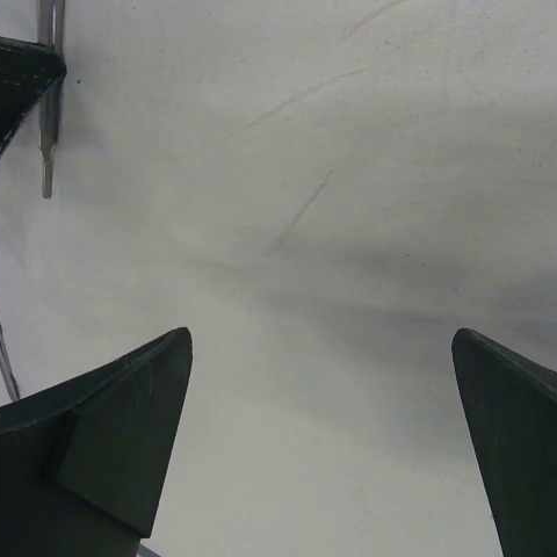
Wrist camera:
The forward distance from the fingertips along the approach axis to the thin silver instrument at column 50, row 22 is 6.0 inches.
The left-right offset of the thin silver instrument at column 50, row 22 with respect to the end effector is 5.2 inches to the left.
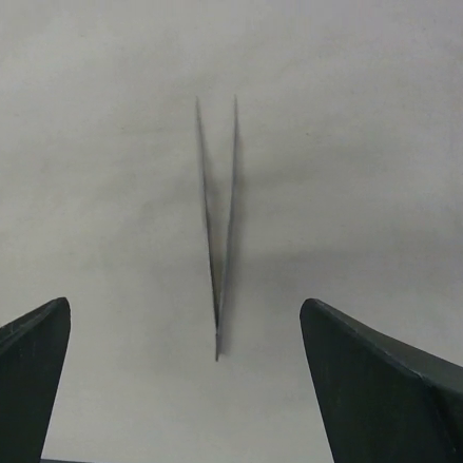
The forward distance from the fingertips along the approach axis to the cloth at column 50, row 187 is 3.6 inches.
The left-right offset of the cloth at column 50, row 187 with respect to the end effector is 2.9 inches to the left.
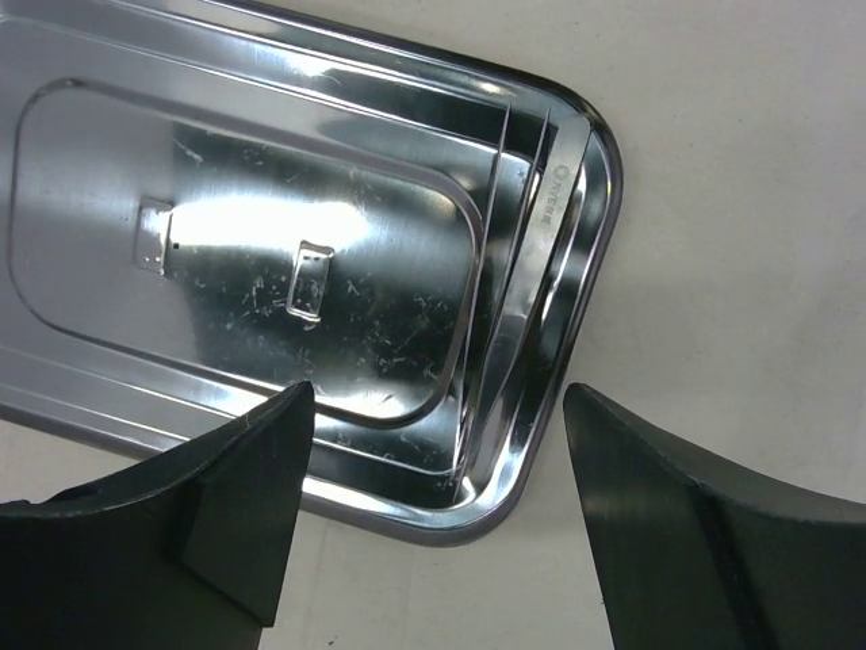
The forward distance from the fingertips along the approach axis to the tray at column 257, row 199 is 2.7 inches.
The left-right offset of the tray at column 257, row 199 with respect to the end effector is 2.5 inches to the left.
